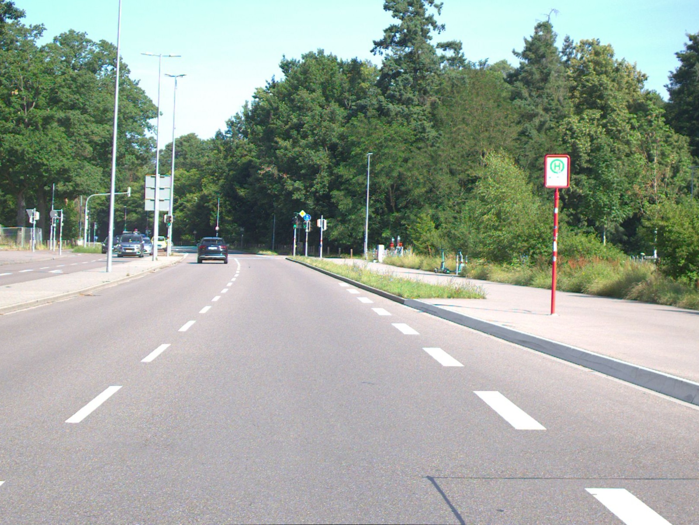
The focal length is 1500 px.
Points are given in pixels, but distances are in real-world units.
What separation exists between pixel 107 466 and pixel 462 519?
9.36 ft

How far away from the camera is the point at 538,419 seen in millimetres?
13171

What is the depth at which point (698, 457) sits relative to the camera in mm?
10979

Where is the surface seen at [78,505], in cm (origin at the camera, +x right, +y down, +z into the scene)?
(-156, 139, 863)

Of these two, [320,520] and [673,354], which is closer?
[320,520]

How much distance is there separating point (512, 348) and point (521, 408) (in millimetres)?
7809

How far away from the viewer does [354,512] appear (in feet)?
28.0

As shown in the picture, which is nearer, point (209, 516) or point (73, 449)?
point (209, 516)

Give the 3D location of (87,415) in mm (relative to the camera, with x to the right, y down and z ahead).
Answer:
(-2245, 1301, 12804)

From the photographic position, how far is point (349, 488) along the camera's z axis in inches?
364

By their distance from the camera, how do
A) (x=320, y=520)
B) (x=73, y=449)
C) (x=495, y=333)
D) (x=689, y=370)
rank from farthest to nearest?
(x=495, y=333) → (x=689, y=370) → (x=73, y=449) → (x=320, y=520)

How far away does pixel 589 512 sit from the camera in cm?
880

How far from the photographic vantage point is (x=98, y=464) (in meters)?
10.3

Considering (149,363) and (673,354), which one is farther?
(673,354)

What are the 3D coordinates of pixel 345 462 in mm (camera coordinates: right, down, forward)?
(-28, 1378, 10396)

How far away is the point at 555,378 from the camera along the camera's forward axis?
1704cm

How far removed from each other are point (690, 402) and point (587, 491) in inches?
226

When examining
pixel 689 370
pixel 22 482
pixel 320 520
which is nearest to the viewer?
pixel 320 520

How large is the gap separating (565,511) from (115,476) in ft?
9.57

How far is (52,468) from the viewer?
993 cm

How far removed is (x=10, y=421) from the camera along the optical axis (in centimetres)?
1236

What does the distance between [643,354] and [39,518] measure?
39.8ft

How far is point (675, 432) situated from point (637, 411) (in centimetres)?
152
